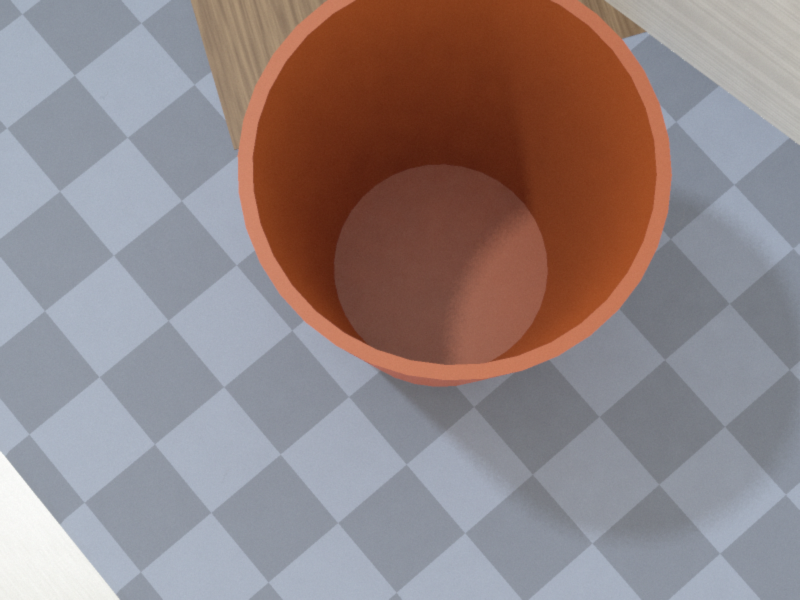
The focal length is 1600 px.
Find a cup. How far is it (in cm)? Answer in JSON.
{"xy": [454, 180], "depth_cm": 41.6}
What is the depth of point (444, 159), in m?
0.414
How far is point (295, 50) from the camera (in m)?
0.325
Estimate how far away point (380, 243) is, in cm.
41.2
